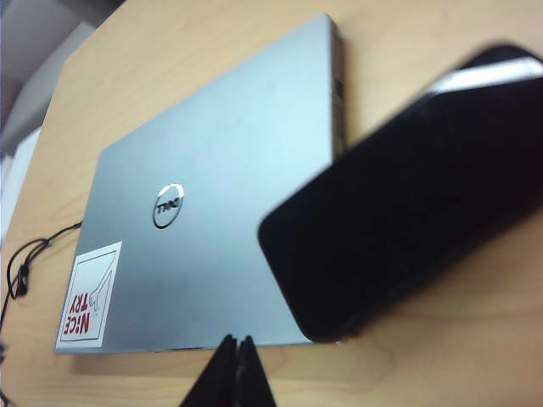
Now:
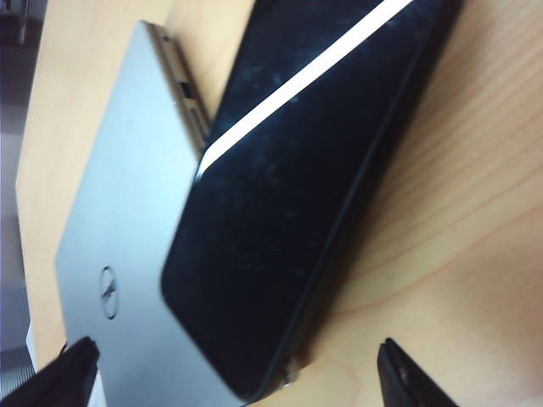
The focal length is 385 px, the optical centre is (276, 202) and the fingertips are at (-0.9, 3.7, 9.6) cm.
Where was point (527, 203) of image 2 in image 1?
out of view
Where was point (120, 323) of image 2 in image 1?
[170, 235]
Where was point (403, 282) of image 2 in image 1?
[472, 312]
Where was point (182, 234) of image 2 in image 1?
[300, 198]
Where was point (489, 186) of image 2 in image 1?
out of view
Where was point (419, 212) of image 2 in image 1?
[511, 270]
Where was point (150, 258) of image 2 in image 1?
[237, 199]
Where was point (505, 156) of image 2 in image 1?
out of view
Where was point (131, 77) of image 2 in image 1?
[290, 50]
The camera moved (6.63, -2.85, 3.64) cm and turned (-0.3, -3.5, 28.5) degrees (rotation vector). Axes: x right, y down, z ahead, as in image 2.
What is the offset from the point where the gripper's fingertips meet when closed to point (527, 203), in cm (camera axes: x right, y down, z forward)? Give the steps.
Same point in image 1: out of view, so can't triangulate
Depth by eye ≈ 10.1 cm
Right of the camera = (x − centre x) × depth / focal length = (527 − 276) × 10.1 / 385 = 6.6 cm
Down from the camera = (y − centre y) × depth / focal length = (203 − 202) × 10.1 / 385 = 0.0 cm
From the fingertips = (right, down, depth) − fingertips = (6.6, 0.0, 10.1) − (-0.9, 3.7, 9.6) = (7.5, -3.7, 0.5) cm
Between the fingers? no
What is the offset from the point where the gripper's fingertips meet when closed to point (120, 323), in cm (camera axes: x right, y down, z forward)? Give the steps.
Same point in image 1: (170, 235)
Lens distortion: small
Without the rotation = (170, 235) rotated by (0.3, 3.5, -28.5) degrees = (222, 273)
Shift in x = 222 − 120 = 102 px
Pixels from centre = 222 − 276 = -54 px
Depth = (focal length × move right − pixels from centre × move ahead) / shift = (385 × 6.63 − (-54) × 3.64) / 102 = (2552.55 − (-196.56)) / 102 = 2749.11 / 102 = 27.0 cm
Right of the camera = (x − centre x) × depth / focal length = (120 − 276) × 27.0 / 385 = -10.9 cm
Down from the camera = (y − centre y) × depth / focal length = (323 − 202) × 27.0 / 385 = 8.5 cm
From the fingertips = (right, down, depth) − fingertips = (-10.9, 8.5, 27.0) − (-0.9, 3.7, 9.6) = (-10.0, 4.8, 17.4) cm
Between the fingers? no
